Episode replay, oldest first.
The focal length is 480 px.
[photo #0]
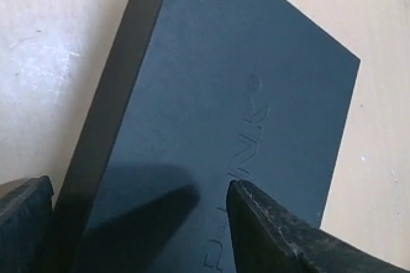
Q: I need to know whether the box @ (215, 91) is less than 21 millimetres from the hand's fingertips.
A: No
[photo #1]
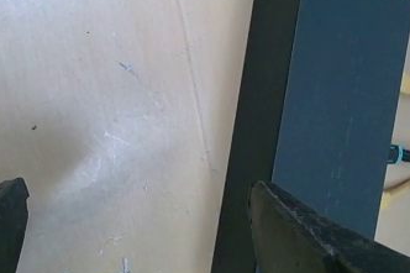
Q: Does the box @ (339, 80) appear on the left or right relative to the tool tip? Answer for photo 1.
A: Right
